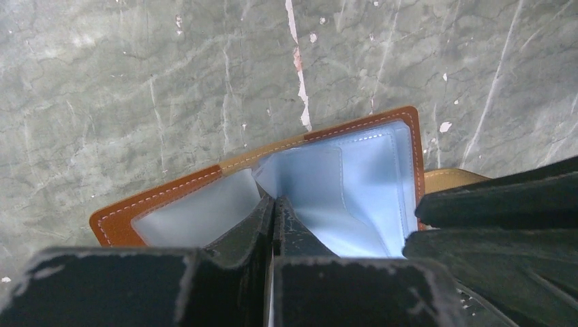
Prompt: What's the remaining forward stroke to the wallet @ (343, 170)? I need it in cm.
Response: 1.4 centimetres

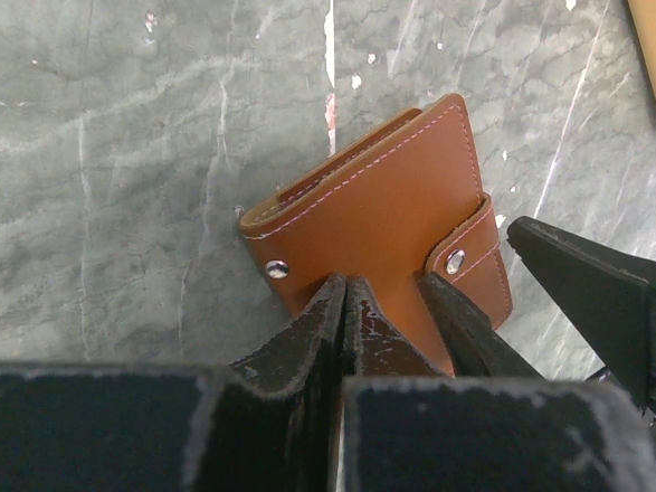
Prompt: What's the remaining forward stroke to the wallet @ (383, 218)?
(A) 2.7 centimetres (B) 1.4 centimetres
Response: B

